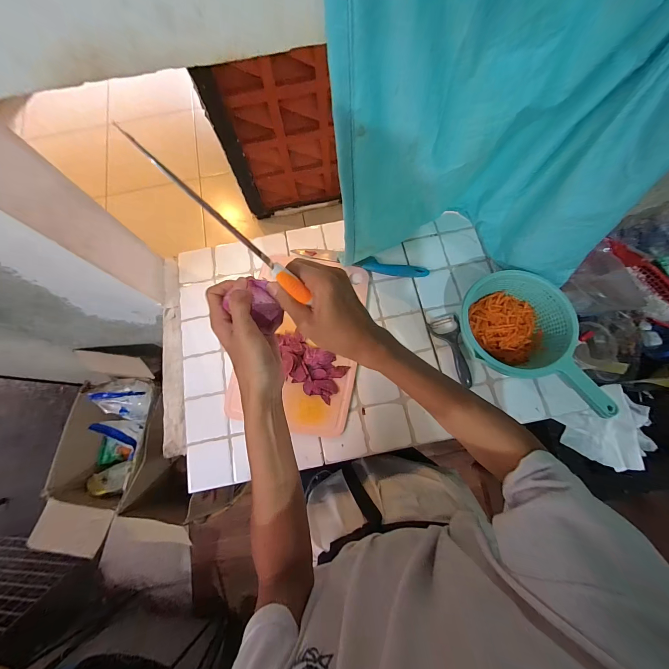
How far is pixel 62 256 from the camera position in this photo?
43.3 cm

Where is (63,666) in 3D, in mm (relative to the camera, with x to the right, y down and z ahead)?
(-904, 1109, 955)

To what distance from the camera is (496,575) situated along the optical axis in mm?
275

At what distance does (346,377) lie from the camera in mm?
552

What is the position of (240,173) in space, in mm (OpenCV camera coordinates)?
(-469, -802, 1428)

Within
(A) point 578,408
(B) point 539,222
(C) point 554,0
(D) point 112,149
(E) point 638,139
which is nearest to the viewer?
(C) point 554,0

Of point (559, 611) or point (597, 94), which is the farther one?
point (597, 94)

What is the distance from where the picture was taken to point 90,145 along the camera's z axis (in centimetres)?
188.3

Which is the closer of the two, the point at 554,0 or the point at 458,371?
the point at 554,0

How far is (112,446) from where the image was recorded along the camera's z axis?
3.060ft

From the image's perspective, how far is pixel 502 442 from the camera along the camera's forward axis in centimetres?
31.4

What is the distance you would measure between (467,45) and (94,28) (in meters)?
0.296

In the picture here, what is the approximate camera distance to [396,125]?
0.312m

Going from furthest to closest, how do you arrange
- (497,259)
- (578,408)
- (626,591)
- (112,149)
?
(112,149) → (497,259) → (578,408) → (626,591)

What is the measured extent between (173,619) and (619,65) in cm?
196.7

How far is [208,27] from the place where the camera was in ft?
0.707

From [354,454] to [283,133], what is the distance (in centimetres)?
142.3

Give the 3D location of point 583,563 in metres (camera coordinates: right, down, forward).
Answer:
(0.199, 0.182, 0.228)

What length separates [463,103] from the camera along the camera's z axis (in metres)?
0.302

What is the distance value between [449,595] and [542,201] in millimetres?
530

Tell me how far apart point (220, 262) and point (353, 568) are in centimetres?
60.3

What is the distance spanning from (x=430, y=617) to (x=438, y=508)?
200 millimetres

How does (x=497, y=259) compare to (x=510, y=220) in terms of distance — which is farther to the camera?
(x=497, y=259)
